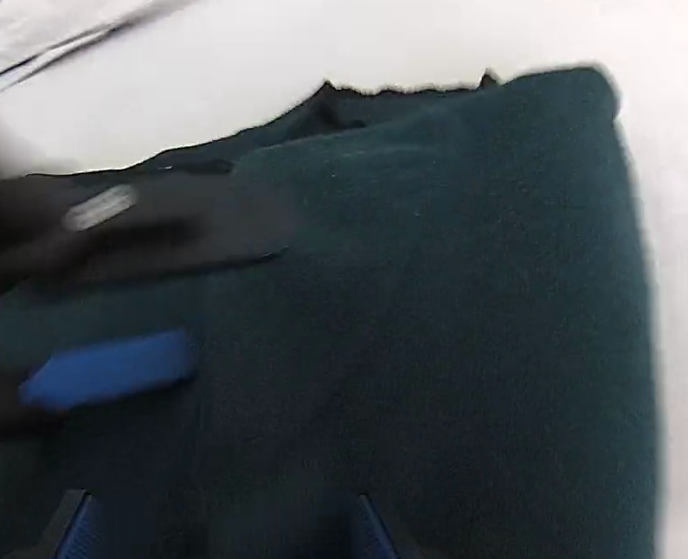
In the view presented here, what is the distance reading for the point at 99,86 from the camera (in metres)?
0.37

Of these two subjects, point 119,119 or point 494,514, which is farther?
point 119,119

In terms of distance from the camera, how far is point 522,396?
0.385 feet

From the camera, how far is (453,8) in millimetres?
318

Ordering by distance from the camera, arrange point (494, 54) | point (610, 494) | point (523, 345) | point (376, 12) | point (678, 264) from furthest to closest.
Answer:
point (376, 12) > point (494, 54) > point (678, 264) > point (523, 345) > point (610, 494)

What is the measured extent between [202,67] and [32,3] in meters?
0.29

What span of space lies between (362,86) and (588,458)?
0.716 ft

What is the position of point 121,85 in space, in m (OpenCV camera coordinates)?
(-0.158, -0.152, 0.361)

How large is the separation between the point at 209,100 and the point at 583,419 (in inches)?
10.58

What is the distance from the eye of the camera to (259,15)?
379 mm

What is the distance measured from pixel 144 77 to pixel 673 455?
0.39 metres

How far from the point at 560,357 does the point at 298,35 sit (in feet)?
0.95

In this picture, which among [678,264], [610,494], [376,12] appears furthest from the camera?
[376,12]

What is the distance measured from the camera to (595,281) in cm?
12.8

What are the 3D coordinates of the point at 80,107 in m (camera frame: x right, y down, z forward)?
(-0.192, -0.139, 0.361)

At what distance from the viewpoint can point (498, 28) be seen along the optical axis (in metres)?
0.29

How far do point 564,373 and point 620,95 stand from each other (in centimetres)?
18.1

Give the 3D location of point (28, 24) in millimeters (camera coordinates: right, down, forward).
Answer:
(-311, -290, 455)

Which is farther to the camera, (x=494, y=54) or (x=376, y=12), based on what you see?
(x=376, y=12)

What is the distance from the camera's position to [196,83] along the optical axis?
322 mm

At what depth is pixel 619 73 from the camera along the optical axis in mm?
241

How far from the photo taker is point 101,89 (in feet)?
1.21

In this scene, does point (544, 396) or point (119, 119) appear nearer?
point (544, 396)
